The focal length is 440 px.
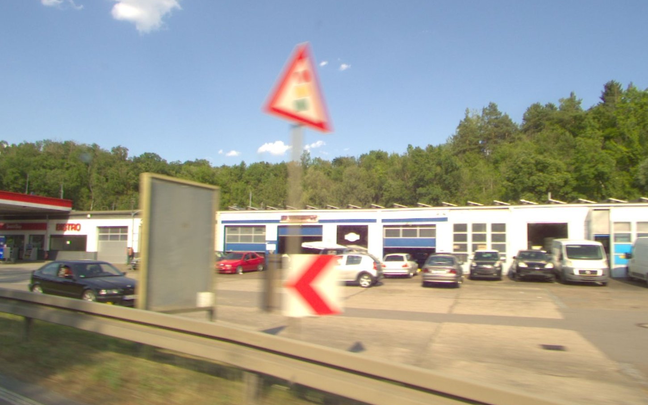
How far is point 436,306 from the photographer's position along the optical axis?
14785mm

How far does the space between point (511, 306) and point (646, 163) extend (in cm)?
5079

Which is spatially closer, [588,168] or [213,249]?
[213,249]

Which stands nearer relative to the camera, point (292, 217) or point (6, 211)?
point (292, 217)

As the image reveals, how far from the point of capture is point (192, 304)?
6.52 m

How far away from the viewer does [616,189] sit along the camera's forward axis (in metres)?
54.9

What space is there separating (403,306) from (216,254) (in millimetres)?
9242

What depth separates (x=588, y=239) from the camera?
2537 centimetres

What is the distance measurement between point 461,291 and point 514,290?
111 inches

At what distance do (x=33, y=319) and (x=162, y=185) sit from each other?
7.60 feet

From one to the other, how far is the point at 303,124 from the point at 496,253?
26.2 metres

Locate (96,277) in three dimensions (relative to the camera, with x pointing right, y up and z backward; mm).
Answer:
(-6665, -2156, -13385)

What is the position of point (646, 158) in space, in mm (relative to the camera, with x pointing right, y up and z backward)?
(45430, 5960, -58800)

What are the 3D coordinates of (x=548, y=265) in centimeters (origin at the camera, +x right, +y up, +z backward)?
(1151, -308, -2153)

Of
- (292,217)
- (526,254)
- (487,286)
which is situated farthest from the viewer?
(292,217)

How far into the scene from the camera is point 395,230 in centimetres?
3028

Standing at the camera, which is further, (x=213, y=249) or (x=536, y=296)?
(x=536, y=296)

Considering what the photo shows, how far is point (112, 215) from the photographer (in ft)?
129

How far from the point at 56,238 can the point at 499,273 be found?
3931cm

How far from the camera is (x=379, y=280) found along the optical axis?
67.5 feet

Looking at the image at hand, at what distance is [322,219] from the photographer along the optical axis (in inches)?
1262

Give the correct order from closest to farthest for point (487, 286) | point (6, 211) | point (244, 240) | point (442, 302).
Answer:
point (442, 302) < point (487, 286) < point (244, 240) < point (6, 211)

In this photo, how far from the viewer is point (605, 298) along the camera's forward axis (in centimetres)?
1650
